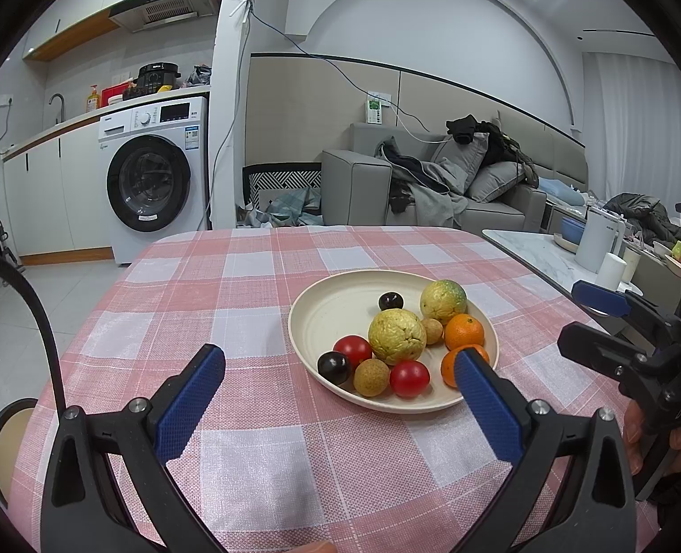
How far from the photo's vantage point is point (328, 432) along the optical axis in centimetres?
16.9

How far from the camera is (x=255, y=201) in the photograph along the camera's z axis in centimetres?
172.6

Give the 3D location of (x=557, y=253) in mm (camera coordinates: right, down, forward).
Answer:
(845, -79, 820)

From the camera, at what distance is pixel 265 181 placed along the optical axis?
1.686 m

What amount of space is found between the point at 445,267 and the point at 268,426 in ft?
1.161

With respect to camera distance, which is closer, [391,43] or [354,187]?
[354,187]

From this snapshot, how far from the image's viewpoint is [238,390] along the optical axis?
193mm

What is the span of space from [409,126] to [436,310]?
1868 millimetres

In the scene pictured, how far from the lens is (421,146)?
163.5cm

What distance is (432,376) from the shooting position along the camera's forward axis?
0.710ft

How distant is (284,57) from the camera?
1335mm

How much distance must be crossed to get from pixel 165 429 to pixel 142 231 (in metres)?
1.476

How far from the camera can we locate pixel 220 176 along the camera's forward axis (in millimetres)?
1168

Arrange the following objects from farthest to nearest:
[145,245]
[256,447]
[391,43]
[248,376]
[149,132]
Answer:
[391,43] → [145,245] → [149,132] → [248,376] → [256,447]

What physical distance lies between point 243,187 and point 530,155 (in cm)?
249.4

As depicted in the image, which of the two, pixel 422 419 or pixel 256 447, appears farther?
pixel 422 419

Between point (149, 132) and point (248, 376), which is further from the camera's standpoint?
point (149, 132)

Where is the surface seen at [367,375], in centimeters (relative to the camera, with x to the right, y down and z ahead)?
(1.9, 7.1, 18.6)

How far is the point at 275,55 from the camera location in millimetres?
1312

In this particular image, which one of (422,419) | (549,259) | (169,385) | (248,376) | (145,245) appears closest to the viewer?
(169,385)

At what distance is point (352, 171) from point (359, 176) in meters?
0.037

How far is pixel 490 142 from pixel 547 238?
0.713m

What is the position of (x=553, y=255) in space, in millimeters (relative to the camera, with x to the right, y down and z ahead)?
(783, -67, 787)
